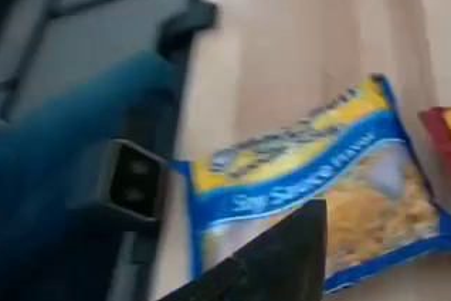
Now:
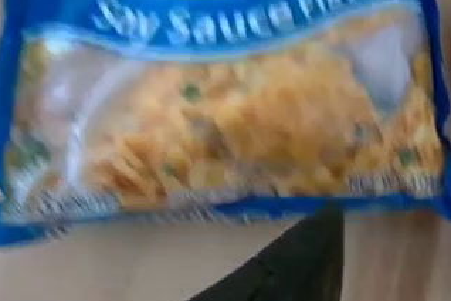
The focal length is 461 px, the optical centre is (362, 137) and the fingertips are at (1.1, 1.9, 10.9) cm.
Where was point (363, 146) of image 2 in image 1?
[388, 222]
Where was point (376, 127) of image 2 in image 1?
[392, 209]
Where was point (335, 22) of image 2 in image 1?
[353, 164]
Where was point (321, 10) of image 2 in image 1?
[347, 161]
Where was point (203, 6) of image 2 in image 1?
[286, 181]
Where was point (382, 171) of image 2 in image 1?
[403, 232]
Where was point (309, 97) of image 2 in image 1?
[351, 206]
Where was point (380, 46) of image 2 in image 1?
[383, 167]
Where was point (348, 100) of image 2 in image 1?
[373, 200]
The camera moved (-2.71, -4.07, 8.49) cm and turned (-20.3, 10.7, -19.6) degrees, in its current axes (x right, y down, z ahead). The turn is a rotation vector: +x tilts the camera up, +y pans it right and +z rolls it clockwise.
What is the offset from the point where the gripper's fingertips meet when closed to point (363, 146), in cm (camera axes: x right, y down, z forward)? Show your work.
Match in image 1: (388, 222)
Lens distortion: small
Without the rotation = (388, 222) rotated by (20.3, -10.7, 19.6) degrees = (300, 49)
Parallax in y = 49 - 146 = -97 px
Pixels from centre = 49 - 137 = -88 px
Depth = (focal length * move down - pixels from centre * move ahead) / parallax = (461 * (-4.07) - (-88) * 8.49) / (-97) = (-1876.27 - (-747.12)) / (-97) = -1129.15 / (-97) = 11.6 cm
Right of the camera = (x - centre x) * depth / focal length = (363 - 362) * 11.6 / 461 = 0.0 cm
Down from the camera = (y - centre y) * depth / focal length = (146 - 137) * 11.6 / 461 = 0.2 cm
Offset = (right, down, depth) - fingertips = (0.0, 0.2, 11.6) - (1.1, 1.9, 10.9) = (-1.1, -1.7, 0.7) cm
Between the fingers? maybe
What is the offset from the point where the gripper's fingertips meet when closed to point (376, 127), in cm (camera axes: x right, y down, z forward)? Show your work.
Match in image 1: (392, 209)
Lens distortion: small
Without the rotation = (392, 209) rotated by (20.3, -10.7, 19.6) degrees = (308, 38)
Parallax in y = 38 - 127 = -89 px
Pixels from centre = 38 - 137 = -99 px
Depth = (focal length * move down - pixels from centre * move ahead) / parallax = (461 * (-4.07) - (-99) * 8.49) / (-89) = (-1876.27 - (-840.51)) / (-89) = -1035.76 / (-89) = 11.6 cm
Right of the camera = (x - centre x) * depth / focal length = (376 - 362) * 11.6 / 461 = 0.4 cm
Down from the camera = (y - centre y) * depth / focal length = (127 - 137) * 11.6 / 461 = -0.3 cm
Offset = (right, down, depth) - fingertips = (0.4, -0.3, 11.6) - (1.1, 1.9, 10.9) = (-0.7, -2.2, 0.7) cm
Between the fingers? maybe
